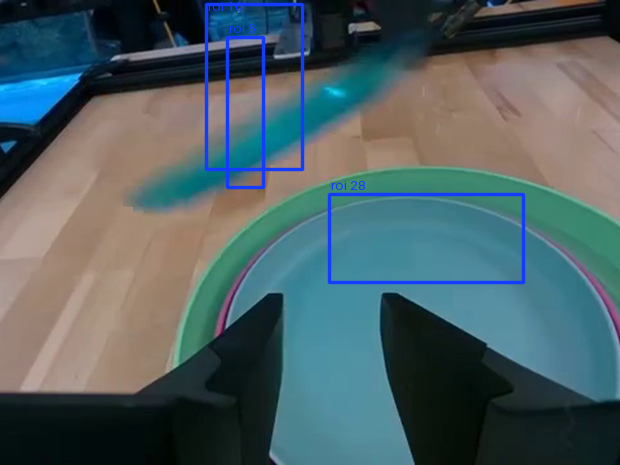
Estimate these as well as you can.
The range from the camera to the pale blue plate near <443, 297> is 251 mm.
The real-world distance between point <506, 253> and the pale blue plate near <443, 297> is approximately 44 mm.
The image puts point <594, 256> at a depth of 242 mm.
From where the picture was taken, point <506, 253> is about 247 mm away.
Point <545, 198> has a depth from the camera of 263 mm.
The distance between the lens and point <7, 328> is 291 mm.
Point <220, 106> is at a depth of 520 mm.
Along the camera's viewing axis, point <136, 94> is 578 mm out.
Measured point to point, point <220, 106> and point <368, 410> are 418 mm apart.
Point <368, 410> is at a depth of 215 mm.
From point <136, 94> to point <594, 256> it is 567 mm.
